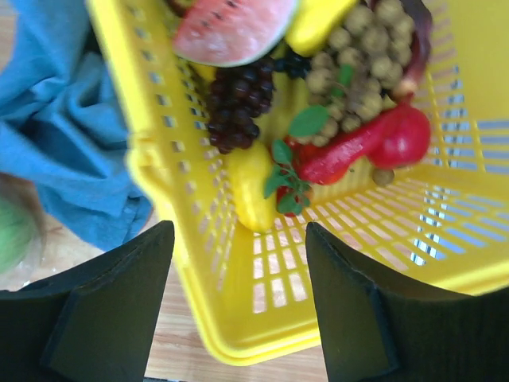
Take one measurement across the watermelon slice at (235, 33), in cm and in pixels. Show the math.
Actual size ~ 9.9 cm
Edge pixels: (176, 33), (283, 33)
Size in the image = 283 - 176 = 107 px
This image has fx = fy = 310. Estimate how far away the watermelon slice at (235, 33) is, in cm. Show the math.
Distance from the camera = focal length * actual size / size in the image = 310 * 9.9 / 107 = 28.7 cm
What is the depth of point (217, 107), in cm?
32.2
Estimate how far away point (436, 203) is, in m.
0.324
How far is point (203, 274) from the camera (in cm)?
20.2
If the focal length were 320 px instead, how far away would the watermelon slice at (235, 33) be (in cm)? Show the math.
Distance from the camera = focal length * actual size / size in the image = 320 * 9.9 / 107 = 29.6 cm
